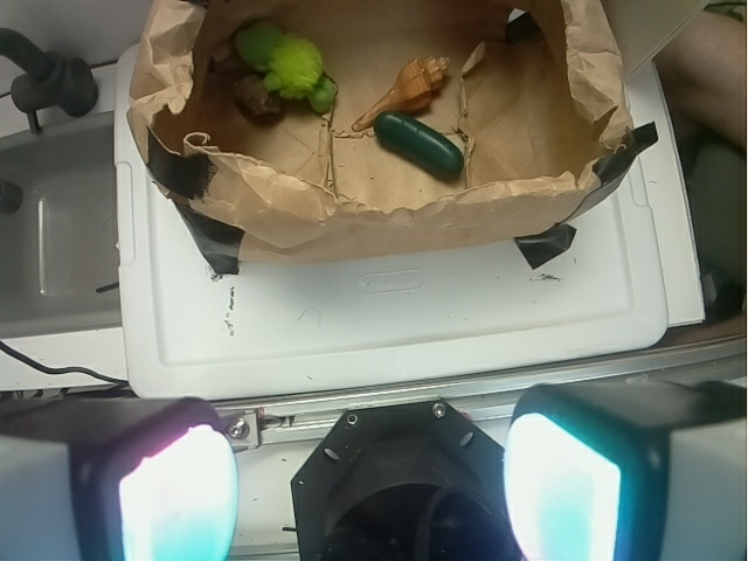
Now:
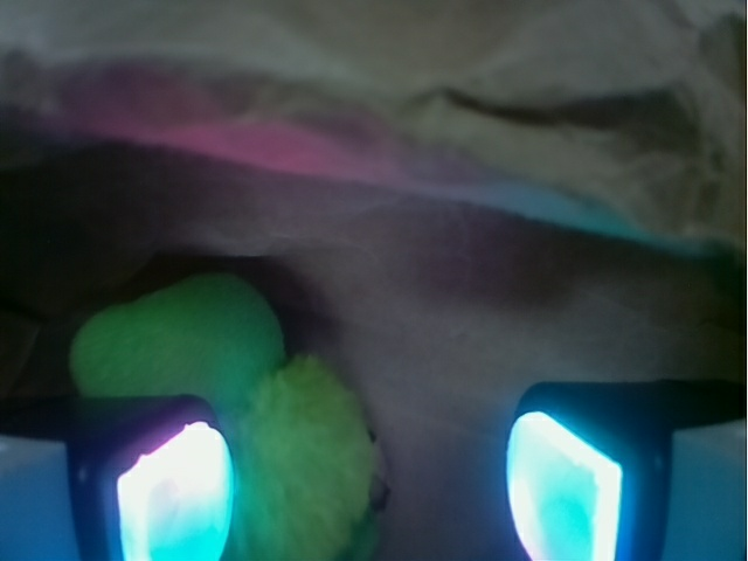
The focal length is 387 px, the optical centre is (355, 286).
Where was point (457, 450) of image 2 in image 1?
[350, 64]
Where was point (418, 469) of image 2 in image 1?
[340, 74]
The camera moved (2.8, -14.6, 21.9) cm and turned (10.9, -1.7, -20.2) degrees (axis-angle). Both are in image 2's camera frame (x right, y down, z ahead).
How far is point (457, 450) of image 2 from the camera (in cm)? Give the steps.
Same point in image 1: (350, 64)
Lens distortion: small
With the camera's turn undone = (350, 64) rotated by (-10.9, 1.7, 20.2) degrees = (420, 164)
Shift in y = 164 - 450 = -286 px
Pixels from centre = 164 - 286 = -122 px
Depth = (focal length × move down - pixels from centre × move ahead) / shift = (387 × (-14.6) - (-122) × 21.9) / (-286) = (-5650.2 - (-2671.8)) / (-286) = -2978.4 / (-286) = 10.4 cm
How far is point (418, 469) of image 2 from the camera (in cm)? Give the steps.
Same point in image 1: (340, 74)
Lens distortion: small
With the camera's turn undone = (340, 74) rotated by (-10.9, 1.7, 20.2) degrees = (408, 169)
Shift in y = 169 - 469 = -300 px
Pixels from centre = 169 - 286 = -117 px
Depth = (focal length × move down - pixels from centre × move ahead) / shift = (387 × (-14.6) - (-117) × 21.9) / (-300) = (-5650.2 - (-2562.3)) / (-300) = -3087.9 / (-300) = 10.3 cm
